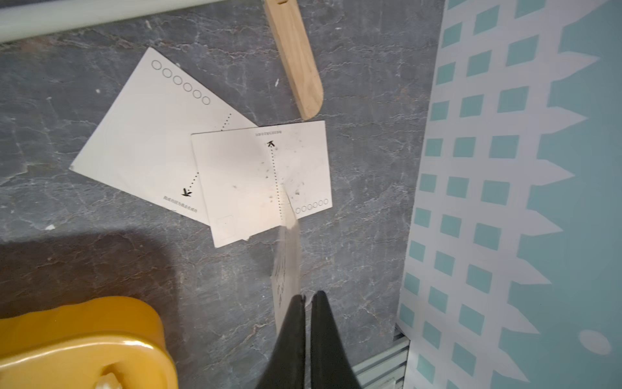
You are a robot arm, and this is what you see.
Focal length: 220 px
What movement along the gripper's own three axes takes its tips to the yellow plastic tray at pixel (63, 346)? Measure in centimeters. Answer in a sentence.
Relative to the gripper's fingertips, the yellow plastic tray is positioned 13.1 cm to the left, 3.6 cm down and 0.6 cm forward.
